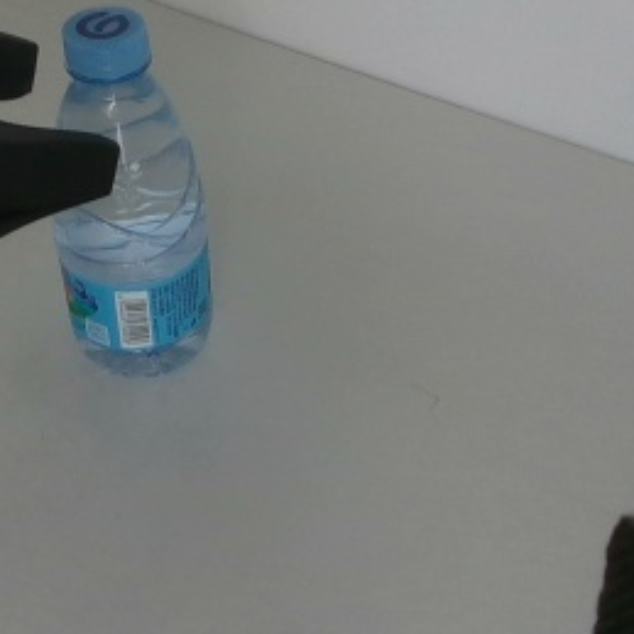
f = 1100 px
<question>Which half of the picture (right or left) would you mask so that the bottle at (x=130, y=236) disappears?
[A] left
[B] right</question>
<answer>A</answer>
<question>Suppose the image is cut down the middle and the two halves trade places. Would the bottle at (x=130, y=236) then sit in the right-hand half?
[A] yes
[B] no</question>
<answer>A</answer>
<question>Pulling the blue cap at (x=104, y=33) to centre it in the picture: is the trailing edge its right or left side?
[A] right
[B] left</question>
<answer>B</answer>
